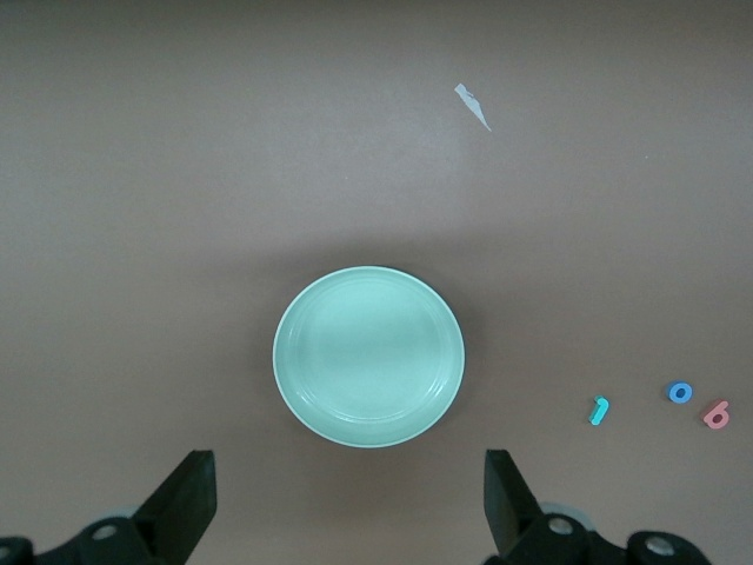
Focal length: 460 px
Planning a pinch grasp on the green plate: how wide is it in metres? About 0.199 metres
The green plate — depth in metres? About 0.495 metres
